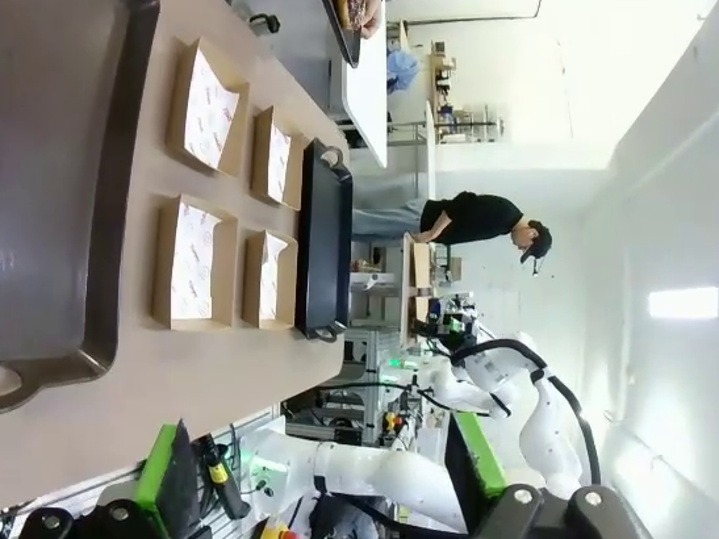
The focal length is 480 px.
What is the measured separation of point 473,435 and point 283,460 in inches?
37.34

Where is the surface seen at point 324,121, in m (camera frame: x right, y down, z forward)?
(-0.076, -0.325, 1.009)

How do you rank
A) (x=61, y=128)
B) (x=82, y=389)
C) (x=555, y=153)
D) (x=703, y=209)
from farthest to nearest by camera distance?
(x=555, y=153), (x=703, y=209), (x=82, y=389), (x=61, y=128)

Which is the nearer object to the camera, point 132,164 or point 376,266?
point 132,164

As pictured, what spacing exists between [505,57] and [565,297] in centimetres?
278.8

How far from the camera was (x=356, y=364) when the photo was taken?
252.5cm

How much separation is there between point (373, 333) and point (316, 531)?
1.143 meters

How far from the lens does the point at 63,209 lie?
1.115 feet

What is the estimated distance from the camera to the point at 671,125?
248.7 centimetres

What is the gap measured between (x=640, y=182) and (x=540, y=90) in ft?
6.966

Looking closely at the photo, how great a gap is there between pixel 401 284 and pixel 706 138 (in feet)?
6.328

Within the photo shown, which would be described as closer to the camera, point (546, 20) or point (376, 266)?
point (376, 266)

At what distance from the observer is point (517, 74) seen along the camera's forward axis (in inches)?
191.66

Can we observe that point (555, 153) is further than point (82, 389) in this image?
Yes

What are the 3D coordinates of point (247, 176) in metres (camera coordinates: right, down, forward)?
(-0.163, -0.136, 0.676)

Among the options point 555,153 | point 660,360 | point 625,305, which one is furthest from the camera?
point 555,153

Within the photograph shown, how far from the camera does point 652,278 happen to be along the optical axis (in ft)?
9.420

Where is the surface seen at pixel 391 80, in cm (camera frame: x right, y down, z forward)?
(26.9, -154.3, 369.4)

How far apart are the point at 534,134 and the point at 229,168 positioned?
4667 millimetres

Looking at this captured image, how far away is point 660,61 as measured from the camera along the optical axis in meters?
3.244

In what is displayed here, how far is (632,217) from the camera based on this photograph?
3.259 meters

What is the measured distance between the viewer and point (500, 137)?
15.582 feet

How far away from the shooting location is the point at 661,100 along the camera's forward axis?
2577mm
